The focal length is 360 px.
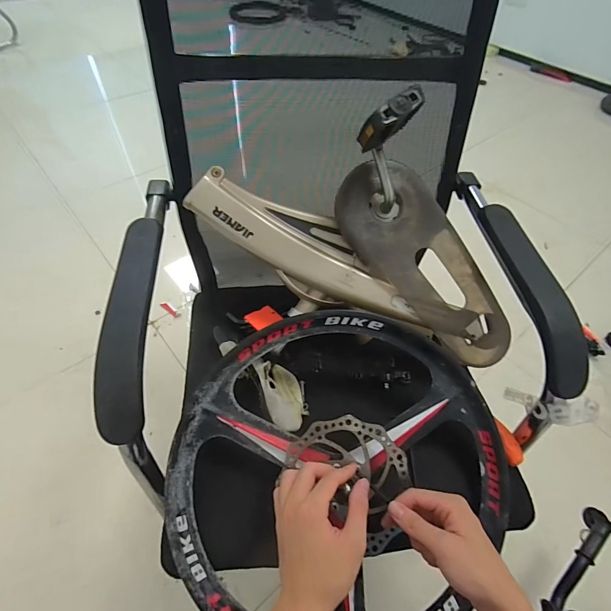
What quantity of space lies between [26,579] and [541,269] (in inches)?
45.42

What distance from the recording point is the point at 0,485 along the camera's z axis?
873 millimetres

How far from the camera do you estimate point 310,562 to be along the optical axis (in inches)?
12.86

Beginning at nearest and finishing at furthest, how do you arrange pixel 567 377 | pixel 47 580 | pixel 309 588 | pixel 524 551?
pixel 309 588, pixel 567 377, pixel 47 580, pixel 524 551

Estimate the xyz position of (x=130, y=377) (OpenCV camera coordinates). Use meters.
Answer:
(-0.174, 0.071, 0.359)

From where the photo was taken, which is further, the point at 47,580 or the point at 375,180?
the point at 47,580

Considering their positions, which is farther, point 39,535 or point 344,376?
point 39,535

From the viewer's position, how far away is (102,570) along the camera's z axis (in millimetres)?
793

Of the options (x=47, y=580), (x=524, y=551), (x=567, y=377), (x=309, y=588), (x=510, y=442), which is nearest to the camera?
(x=309, y=588)

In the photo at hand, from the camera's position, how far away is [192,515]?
0.431m

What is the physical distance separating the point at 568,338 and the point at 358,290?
0.257 meters

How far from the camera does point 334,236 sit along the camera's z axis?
535 mm

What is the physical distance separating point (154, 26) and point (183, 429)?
484 millimetres

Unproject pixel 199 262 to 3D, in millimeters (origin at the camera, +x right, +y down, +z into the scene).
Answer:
(-196, -80, 671)

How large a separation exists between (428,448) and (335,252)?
0.304 m

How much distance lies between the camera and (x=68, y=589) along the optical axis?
2.539 feet

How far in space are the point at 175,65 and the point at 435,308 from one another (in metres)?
0.475

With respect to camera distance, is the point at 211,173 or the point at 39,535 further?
the point at 39,535

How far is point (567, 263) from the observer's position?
1397 mm

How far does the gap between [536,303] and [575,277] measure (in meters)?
1.206

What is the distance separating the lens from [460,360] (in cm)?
52.7

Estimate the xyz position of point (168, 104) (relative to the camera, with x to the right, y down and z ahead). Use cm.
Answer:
(-18.2, -26.8, 48.1)

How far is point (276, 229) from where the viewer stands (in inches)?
20.67
